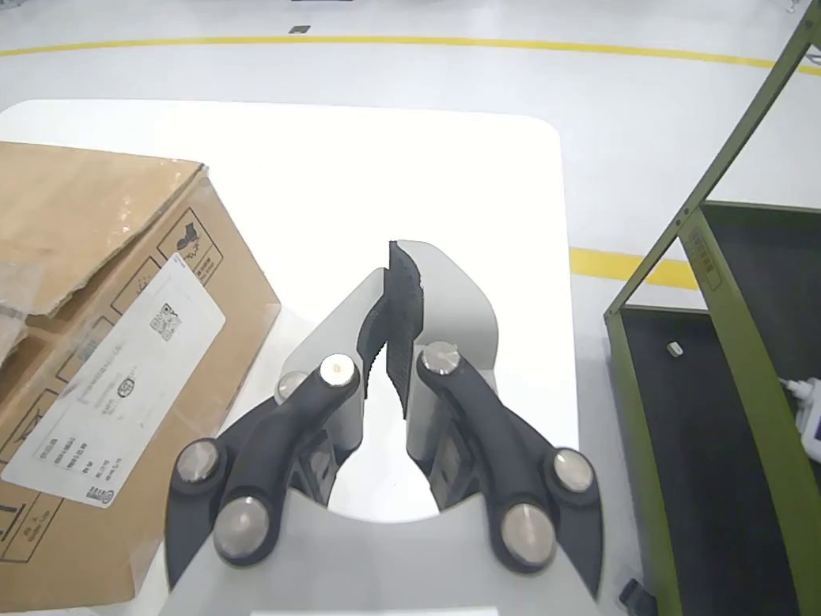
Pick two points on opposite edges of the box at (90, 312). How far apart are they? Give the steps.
Actual size ≈ 27.4 cm
Edge pixels: (90, 151), (90, 604)
Size in pixels = 604 − 151 = 453 px
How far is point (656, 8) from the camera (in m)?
2.18
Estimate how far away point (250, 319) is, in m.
0.32
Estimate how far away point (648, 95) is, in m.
1.62
